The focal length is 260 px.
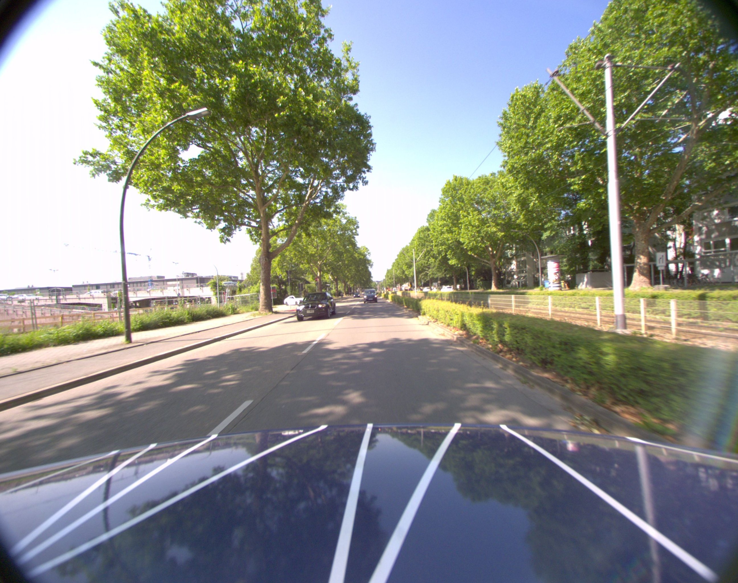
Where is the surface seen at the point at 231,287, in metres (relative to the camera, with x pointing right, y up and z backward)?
(-21.17, 1.11, -39.40)

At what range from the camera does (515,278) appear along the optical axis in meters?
59.3

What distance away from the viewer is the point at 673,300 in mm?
8433

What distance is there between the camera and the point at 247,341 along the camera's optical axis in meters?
10.3

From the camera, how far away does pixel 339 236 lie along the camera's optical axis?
1662 inches

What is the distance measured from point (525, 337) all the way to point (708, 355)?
14.0 feet

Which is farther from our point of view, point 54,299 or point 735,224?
point 54,299

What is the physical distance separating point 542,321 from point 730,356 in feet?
18.7

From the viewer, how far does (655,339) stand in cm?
626

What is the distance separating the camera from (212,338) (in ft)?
35.5

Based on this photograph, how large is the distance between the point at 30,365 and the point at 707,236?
153ft

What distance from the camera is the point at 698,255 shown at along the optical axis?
26023 mm

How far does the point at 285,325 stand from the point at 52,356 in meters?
8.53

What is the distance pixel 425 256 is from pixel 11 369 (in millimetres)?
62627

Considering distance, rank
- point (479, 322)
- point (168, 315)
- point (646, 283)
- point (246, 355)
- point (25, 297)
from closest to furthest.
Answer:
point (479, 322)
point (246, 355)
point (168, 315)
point (646, 283)
point (25, 297)

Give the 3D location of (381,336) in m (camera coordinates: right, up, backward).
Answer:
(0.41, -1.59, -9.66)

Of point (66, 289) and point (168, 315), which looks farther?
point (66, 289)

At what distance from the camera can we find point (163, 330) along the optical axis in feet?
45.5

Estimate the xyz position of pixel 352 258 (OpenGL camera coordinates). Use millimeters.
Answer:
(-3422, 7031, -50811)

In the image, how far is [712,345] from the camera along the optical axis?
230 inches

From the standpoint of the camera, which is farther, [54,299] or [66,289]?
[66,289]

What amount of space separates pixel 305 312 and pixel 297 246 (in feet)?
81.8

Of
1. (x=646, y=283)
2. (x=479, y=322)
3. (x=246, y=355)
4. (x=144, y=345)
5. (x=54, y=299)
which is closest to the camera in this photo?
(x=479, y=322)
